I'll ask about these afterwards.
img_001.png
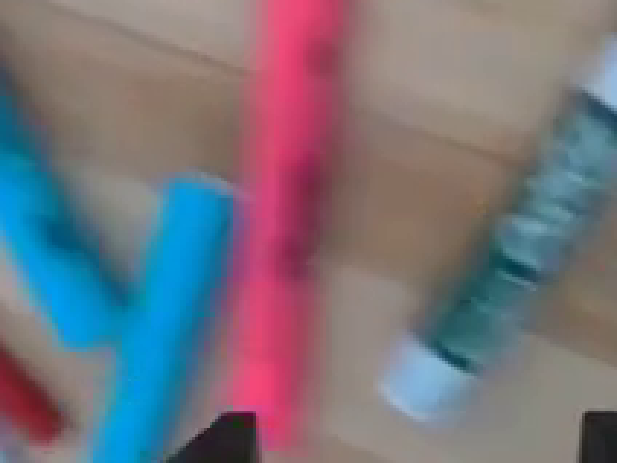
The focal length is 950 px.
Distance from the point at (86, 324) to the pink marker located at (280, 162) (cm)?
~6.4 centimeters
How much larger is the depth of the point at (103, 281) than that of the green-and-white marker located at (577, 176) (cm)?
~4.1 centimeters
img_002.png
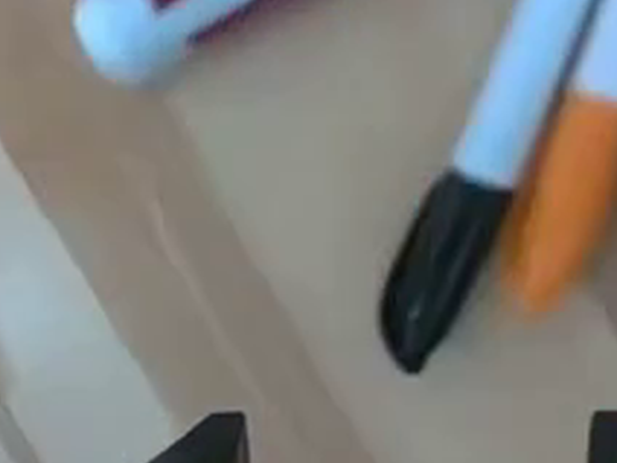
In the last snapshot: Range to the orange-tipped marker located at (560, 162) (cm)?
~15.2 centimeters
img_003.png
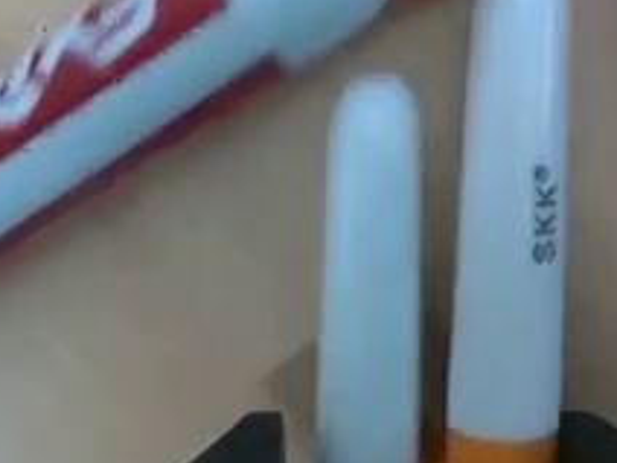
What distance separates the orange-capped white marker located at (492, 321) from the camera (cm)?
~9.7 centimeters
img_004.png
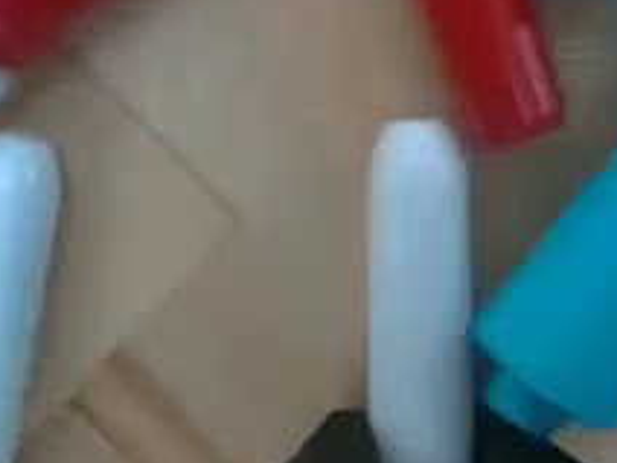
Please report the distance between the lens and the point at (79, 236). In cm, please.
~10.5 centimeters
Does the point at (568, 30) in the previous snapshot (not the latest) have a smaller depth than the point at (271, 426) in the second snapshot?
yes
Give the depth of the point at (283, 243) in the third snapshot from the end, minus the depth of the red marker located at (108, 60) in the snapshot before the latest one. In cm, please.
8.9 centimeters
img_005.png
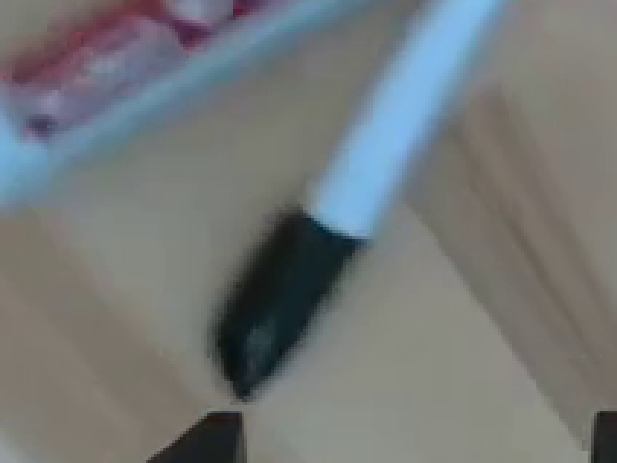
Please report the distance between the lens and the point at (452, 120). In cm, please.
~15.2 centimeters
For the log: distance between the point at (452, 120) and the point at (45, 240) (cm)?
~7.1 centimeters
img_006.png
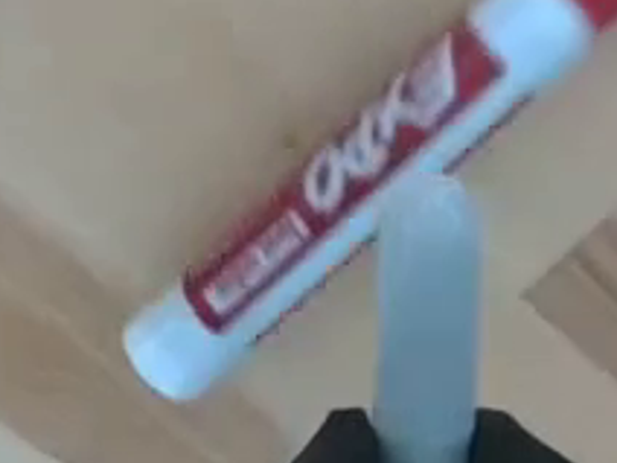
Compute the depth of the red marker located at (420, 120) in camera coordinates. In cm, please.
~14.6 centimeters
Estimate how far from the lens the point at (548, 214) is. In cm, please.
~16.9 centimeters
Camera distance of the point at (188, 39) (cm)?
~15.9 centimeters
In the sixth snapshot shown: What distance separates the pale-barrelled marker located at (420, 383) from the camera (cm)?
~9.4 centimeters
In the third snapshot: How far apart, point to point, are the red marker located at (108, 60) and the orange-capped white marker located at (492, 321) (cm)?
~4.7 centimeters
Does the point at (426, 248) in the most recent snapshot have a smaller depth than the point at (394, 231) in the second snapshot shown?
yes
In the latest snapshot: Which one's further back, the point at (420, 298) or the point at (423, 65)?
the point at (423, 65)
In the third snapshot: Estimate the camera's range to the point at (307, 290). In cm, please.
~11.1 centimeters
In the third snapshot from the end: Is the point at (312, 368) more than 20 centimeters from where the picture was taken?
no
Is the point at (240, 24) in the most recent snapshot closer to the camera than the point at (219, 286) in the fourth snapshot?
no
